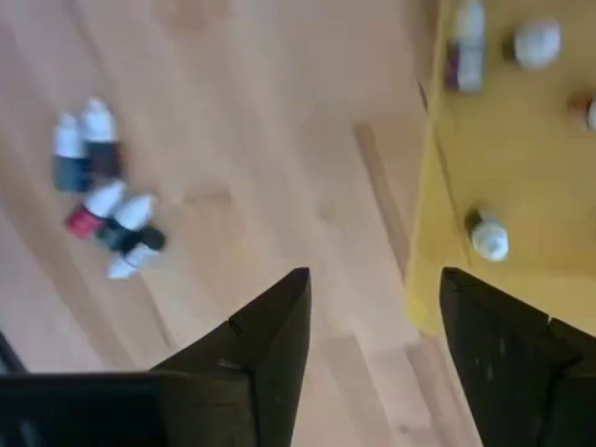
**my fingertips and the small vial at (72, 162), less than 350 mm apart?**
Yes

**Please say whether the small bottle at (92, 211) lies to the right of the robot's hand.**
No

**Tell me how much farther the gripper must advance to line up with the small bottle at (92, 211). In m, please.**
0.145 m

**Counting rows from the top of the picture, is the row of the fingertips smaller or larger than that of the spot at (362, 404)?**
Smaller

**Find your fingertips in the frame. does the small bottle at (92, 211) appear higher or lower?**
Higher

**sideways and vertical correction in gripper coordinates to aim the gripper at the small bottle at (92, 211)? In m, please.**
Left 0.172 m and down 0.029 m

